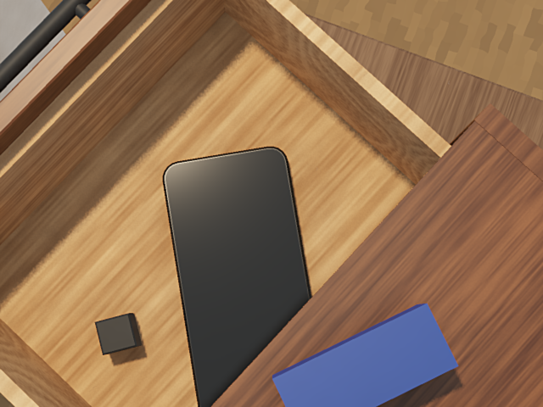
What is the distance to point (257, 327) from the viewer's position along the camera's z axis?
0.580 metres

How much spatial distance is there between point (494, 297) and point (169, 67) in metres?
0.252

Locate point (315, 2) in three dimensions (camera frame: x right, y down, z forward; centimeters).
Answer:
(7.2, -33.4, 164.8)

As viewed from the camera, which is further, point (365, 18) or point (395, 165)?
point (365, 18)

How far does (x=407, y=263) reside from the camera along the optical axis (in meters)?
0.461

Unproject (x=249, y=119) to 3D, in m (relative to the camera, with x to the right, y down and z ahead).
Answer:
(-0.013, -0.051, 0.603)

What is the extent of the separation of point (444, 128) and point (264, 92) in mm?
201

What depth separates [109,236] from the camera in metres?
0.595

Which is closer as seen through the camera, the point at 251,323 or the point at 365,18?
the point at 251,323

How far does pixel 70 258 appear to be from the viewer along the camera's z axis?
0.594m

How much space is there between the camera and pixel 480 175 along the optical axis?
466 millimetres

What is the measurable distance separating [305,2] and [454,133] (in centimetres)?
94.2

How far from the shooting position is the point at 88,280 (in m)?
0.592

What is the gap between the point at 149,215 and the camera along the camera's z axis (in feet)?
1.957

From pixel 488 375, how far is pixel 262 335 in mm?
163

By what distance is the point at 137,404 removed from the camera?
1.915 feet

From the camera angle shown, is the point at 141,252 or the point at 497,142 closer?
the point at 497,142
